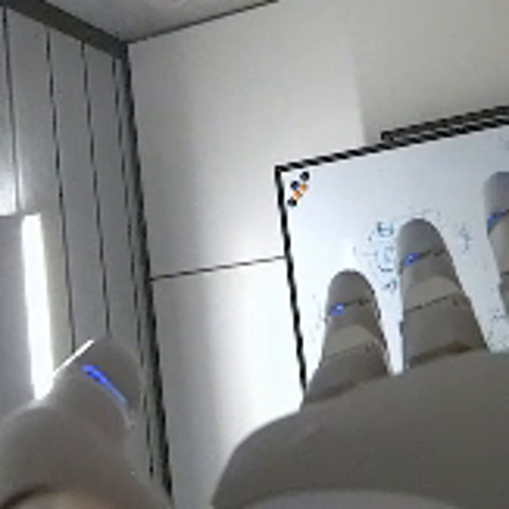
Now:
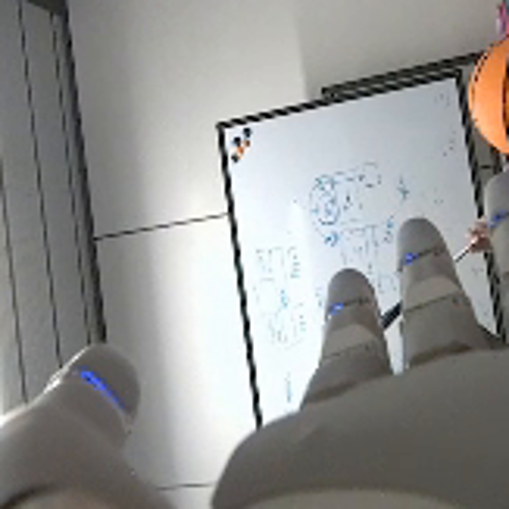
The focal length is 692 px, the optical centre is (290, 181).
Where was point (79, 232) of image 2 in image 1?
[136, 272]
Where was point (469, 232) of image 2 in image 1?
out of view
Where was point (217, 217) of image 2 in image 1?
[273, 259]
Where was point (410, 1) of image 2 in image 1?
[471, 44]
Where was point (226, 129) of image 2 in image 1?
[284, 173]
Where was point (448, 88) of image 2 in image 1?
out of view
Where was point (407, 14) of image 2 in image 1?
[467, 57]
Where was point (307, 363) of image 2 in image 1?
hidden
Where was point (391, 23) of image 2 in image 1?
[451, 66]
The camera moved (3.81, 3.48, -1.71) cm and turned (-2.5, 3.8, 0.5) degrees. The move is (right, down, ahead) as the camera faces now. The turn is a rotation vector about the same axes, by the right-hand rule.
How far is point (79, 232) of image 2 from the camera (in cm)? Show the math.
Match in image 1: (136, 272)
Lens distortion: small, but non-square pixels can throw off triangulation
Depth: about 261.0 cm
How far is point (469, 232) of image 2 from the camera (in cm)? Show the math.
Match in image 1: out of view, so can't triangulate
Depth: about 201.3 cm
